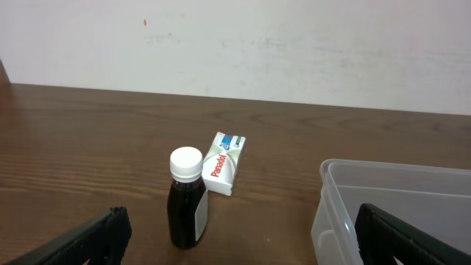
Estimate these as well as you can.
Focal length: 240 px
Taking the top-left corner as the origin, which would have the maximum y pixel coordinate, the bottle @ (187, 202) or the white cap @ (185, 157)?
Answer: the bottle
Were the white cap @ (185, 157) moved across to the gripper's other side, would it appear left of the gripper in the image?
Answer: no
